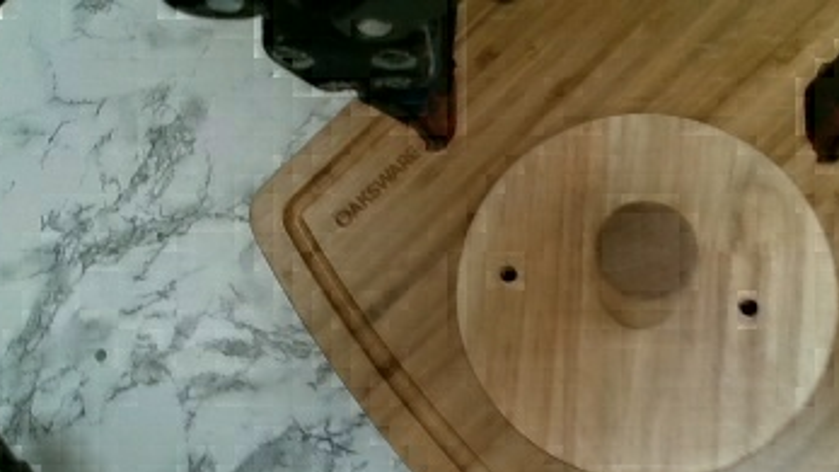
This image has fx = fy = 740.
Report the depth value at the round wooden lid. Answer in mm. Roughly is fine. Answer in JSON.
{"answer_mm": 219}
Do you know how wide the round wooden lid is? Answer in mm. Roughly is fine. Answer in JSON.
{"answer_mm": 141}
